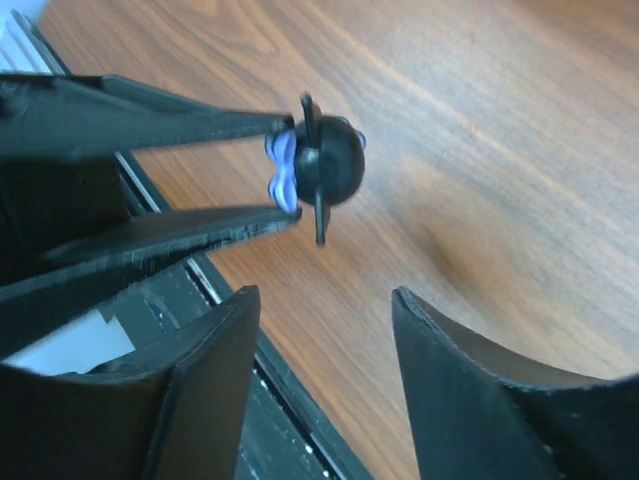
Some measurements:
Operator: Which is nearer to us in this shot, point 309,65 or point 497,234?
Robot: point 497,234
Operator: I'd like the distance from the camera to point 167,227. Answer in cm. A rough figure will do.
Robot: 14 cm
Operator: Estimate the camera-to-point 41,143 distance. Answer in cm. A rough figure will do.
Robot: 10 cm
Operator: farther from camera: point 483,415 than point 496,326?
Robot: no
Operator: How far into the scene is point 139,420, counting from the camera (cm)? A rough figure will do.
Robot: 6 cm
